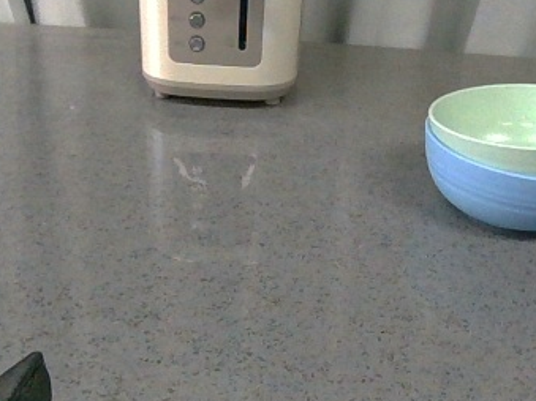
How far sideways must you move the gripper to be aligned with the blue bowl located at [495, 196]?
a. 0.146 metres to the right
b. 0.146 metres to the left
a

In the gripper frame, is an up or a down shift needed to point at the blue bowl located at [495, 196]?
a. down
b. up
a

